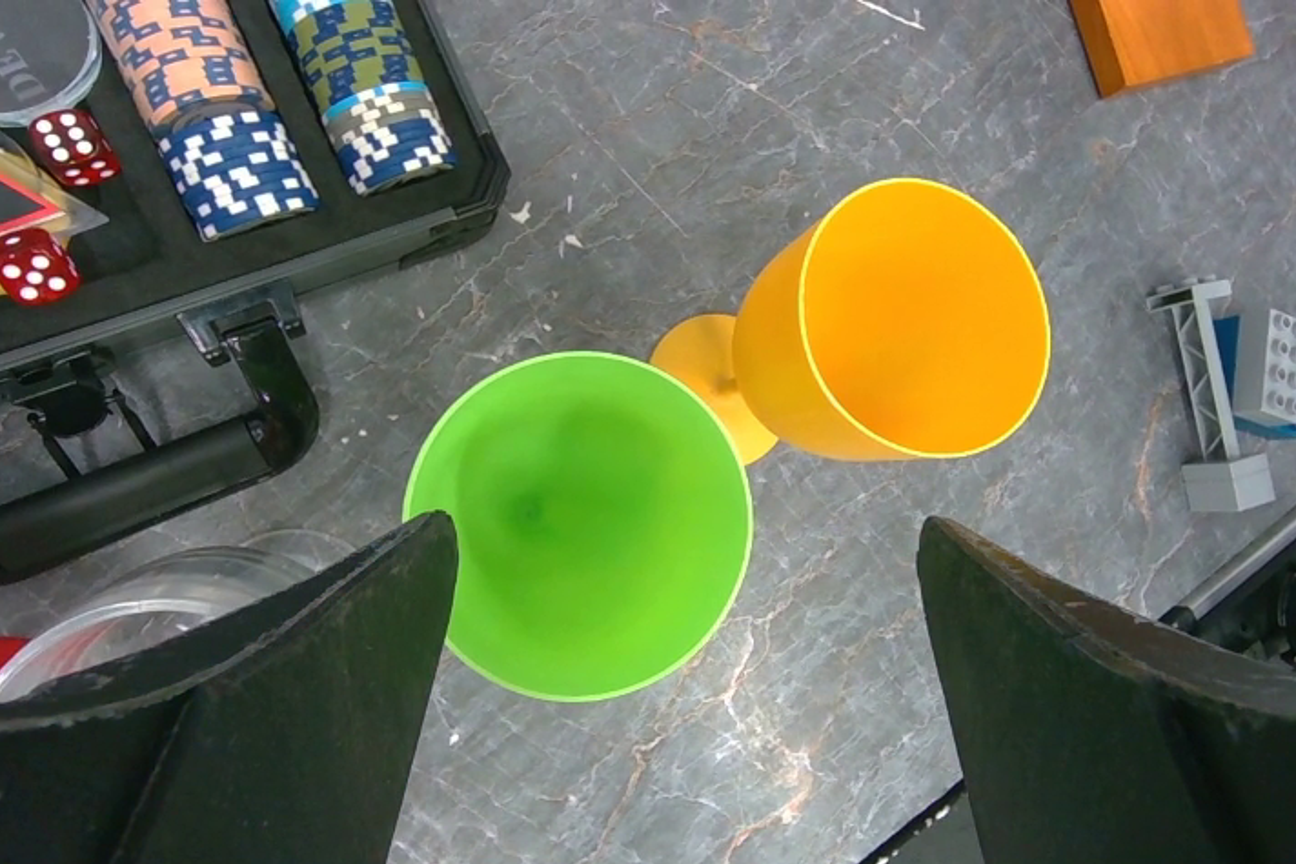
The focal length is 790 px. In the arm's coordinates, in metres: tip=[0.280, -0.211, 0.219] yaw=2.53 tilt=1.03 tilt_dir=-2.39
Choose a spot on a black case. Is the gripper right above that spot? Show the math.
Black case: pixel (10, 353)
Going straight down, the gripper lands at: (540, 535)
Offset right in the image ≈ -0.171 m
Offset up in the image ≈ 0.058 m
Image right, in the arm's axes = (cos(yaw), sin(yaw)) = (cos(2.53), sin(2.53)) = (-0.819, 0.574)
Image up, in the arm's axes = (-sin(yaw), cos(yaw)) = (-0.574, -0.819)
Move = offset right · image right + offset up · image up = -0.171 · (-0.819, 0.574) + 0.058 · (-0.574, -0.819) = (0.107, -0.146) m
New position = tip + move = (0.280, -0.211) + (0.107, -0.146) = (0.387, -0.357) m
Distance to move = √(0.107² + (-0.146)²) = 0.181 m
Lined up (within 0.02 m)? 0.181 ≥ 0.02, so no
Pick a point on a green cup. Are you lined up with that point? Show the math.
Green cup: pixel (610, 595)
Going straight down, the gripper lands at: (540, 535)
Offset right in the image ≈ 0.005 m
Offset up in the image ≈ -0.018 m
Image right, in the arm's axes = (cos(yaw), sin(yaw)) = (cos(2.53), sin(2.53)) = (-0.819, 0.574)
Image up, in the arm's axes = (-sin(yaw), cos(yaw)) = (-0.574, -0.819)
Move = offset right · image right + offset up · image up = 0.005 · (-0.819, 0.574) + (-0.018) · (-0.574, -0.819) = (0.006, 0.018) m
New position = tip + move = (0.280, -0.211) + (0.006, 0.018) = (0.286, -0.193) m
Distance to move = √(0.006² + 0.018²) = 0.019 m
Lined up (within 0.02 m)? 0.019 < 0.02, so yes
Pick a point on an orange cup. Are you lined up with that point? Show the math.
Orange cup: pixel (878, 355)
Going straight down, the gripper lands at: (540, 535)
Offset right in the image ≈ 0.108 m
Offset up in the image ≈ 0.064 m
Image right, in the arm's axes = (cos(yaw), sin(yaw)) = (cos(2.53), sin(2.53)) = (-0.819, 0.574)
Image up, in the arm's axes = (-sin(yaw), cos(yaw)) = (-0.574, -0.819)
Move = offset right · image right + offset up · image up = 0.108 · (-0.819, 0.574) + 0.064 · (-0.574, -0.819) = (-0.125, 0.010) m
New position = tip + move = (0.280, -0.211) + (-0.125, 0.010) = (0.155, -0.201) m
Distance to move = √((-0.125)² + 0.010²) = 0.125 m
Lined up (within 0.02 m)? 0.125 ≥ 0.02, so no
